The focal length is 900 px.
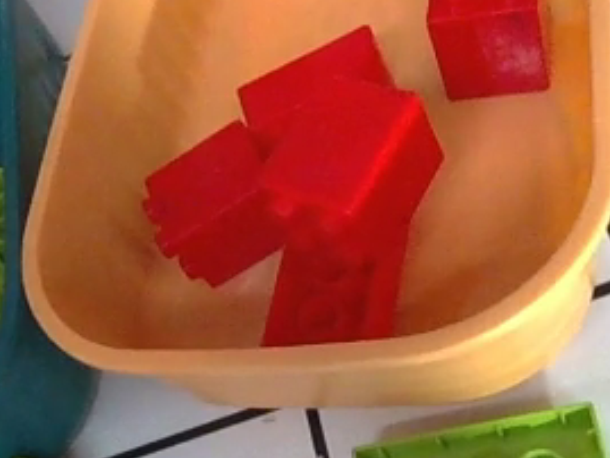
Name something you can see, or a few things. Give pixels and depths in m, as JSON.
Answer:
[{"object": "red bricks", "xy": [341, 162], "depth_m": 0.242}]

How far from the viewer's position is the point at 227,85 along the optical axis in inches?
13.89

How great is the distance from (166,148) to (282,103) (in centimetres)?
5.9

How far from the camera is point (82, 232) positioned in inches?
10.99

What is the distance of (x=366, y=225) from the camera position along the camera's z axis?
0.795 ft

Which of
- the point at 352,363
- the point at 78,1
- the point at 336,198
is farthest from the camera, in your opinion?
the point at 78,1

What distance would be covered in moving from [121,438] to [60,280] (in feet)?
0.211

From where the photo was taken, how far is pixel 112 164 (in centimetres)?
29.9

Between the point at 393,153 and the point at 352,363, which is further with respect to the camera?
the point at 393,153

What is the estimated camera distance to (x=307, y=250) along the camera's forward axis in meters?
0.262

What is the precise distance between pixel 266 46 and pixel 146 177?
0.254 feet

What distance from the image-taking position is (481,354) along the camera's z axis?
0.213m

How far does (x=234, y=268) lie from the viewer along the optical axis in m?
0.302

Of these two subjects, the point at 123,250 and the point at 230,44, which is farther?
the point at 230,44

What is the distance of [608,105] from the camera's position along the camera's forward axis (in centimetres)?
21.4

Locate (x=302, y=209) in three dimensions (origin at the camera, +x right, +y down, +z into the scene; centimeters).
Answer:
(-0.1, -0.5, 24.5)

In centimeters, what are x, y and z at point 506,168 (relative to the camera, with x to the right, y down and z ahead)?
(6.1, -1.8, 29.0)

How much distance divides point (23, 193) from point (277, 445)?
0.367ft
